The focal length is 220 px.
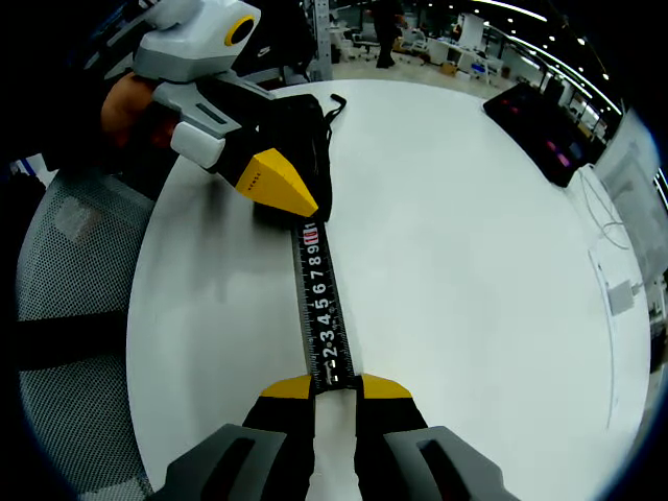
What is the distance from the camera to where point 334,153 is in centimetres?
20.9

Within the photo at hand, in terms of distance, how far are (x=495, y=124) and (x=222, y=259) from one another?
47.8 cm

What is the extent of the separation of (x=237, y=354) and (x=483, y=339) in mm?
175

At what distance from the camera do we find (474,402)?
0.111m

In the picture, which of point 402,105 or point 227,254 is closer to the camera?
point 227,254

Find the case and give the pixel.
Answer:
(303, 125)

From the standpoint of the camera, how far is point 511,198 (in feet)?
0.610

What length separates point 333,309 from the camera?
0.121 meters

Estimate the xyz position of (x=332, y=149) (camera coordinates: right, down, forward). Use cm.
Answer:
(-0.5, -12.4, 21.2)

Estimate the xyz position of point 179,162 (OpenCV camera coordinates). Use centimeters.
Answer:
(-23.2, -15.3, 23.7)

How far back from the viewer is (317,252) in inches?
5.41

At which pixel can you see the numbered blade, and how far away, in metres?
(320, 304), 0.122 metres

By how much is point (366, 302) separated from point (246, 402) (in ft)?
0.351

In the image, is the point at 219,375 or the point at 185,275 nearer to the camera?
the point at 219,375

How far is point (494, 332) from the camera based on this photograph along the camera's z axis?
13.1cm

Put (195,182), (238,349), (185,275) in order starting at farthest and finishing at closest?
(195,182) → (185,275) → (238,349)

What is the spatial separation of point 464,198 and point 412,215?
66 mm

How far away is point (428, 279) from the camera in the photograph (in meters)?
0.150

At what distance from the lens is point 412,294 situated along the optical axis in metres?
0.146
